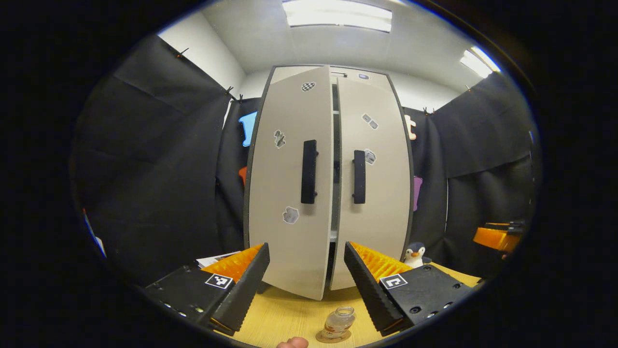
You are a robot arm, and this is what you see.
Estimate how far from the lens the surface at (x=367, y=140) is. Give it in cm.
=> 35.8 cm
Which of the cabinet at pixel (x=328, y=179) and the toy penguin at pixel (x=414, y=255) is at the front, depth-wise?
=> the cabinet
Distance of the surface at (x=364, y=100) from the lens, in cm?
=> 37.6 cm
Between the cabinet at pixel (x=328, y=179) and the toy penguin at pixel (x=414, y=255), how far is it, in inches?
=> 22.9 in
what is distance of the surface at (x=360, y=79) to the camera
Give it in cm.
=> 46.6 cm
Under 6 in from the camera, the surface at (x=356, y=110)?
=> no
